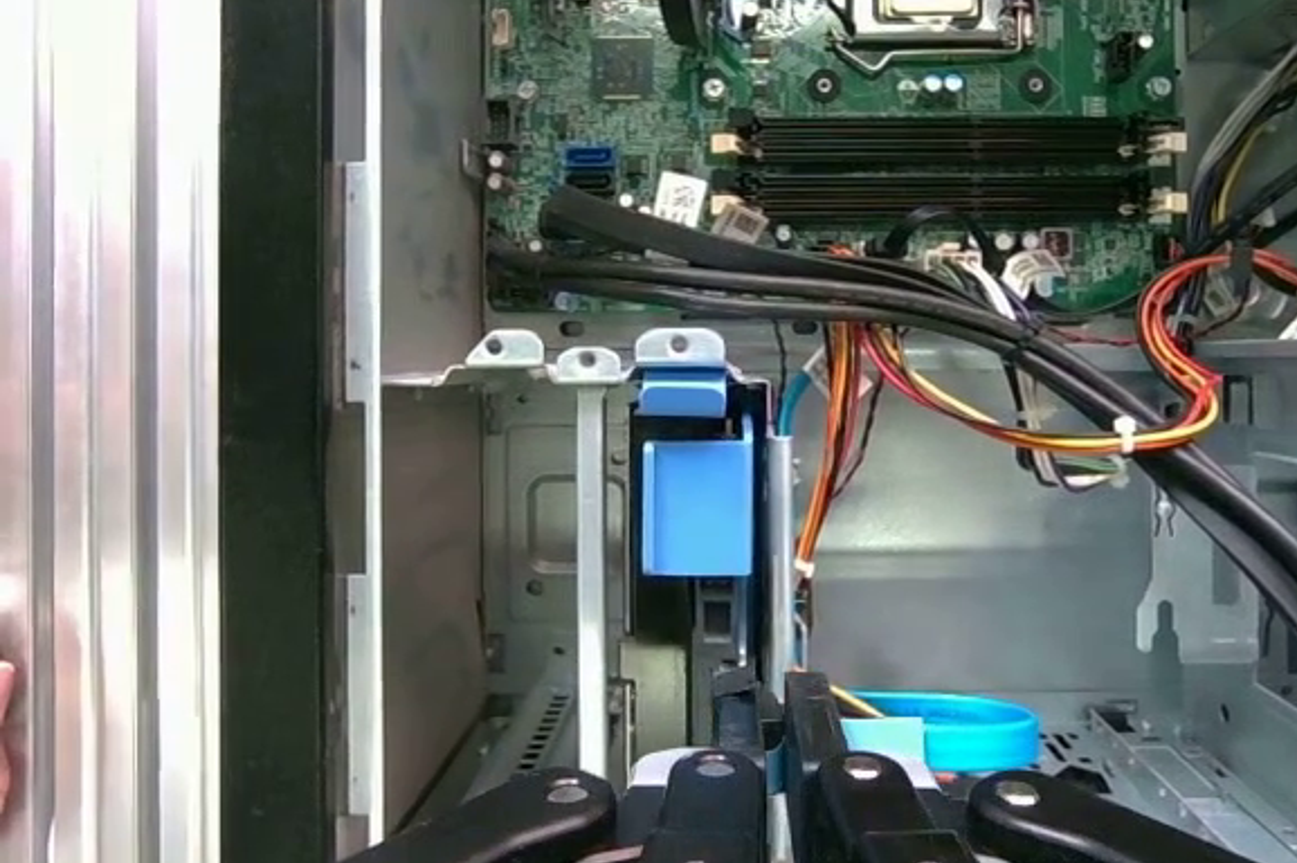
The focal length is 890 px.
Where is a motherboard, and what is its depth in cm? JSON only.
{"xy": [792, 23], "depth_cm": 31.5}
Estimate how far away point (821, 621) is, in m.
0.33
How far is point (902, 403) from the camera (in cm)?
33.0
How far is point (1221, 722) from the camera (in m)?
0.29
